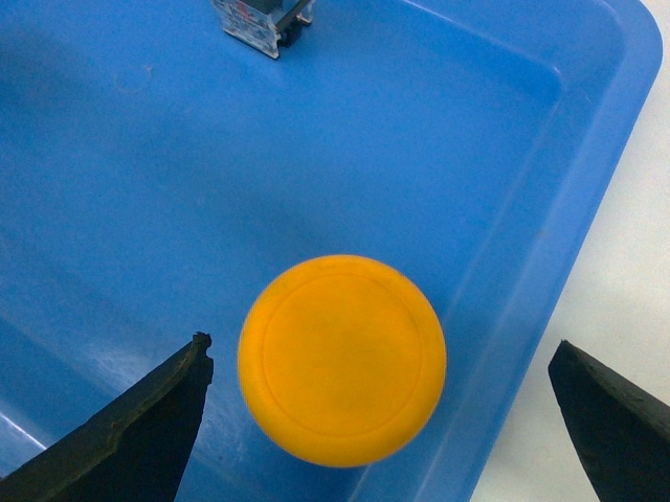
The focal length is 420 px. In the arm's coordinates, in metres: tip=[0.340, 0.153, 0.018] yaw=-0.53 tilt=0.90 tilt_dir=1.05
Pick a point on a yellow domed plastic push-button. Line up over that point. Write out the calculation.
Yellow domed plastic push-button: at (342, 355)
Where the gripper would land: (381, 357)
Gap right in the image ≈ -0.009 m
Gap up in the image ≈ -0.003 m
Image right, in the arm's axes = (cos(yaw), sin(yaw)) = (cos(-0.53), sin(-0.53)) = (0.863, -0.506)
Image up, in the arm's axes = (-sin(yaw), cos(yaw)) = (0.506, 0.863)
Move = gap right × image right + gap up × image up = -0.009 × (0.863, -0.506) + (-0.003) × (0.506, 0.863) = (-0.009, 0.002) m
Target = tip + move = (0.340, 0.153) + (-0.009, 0.002) = (0.331, 0.155) m
Length of the move = √((-0.009)² + 0.002²) = 0.009 m
Lined up before moving (within 0.02 m)? 0.009 < 0.02, so yes
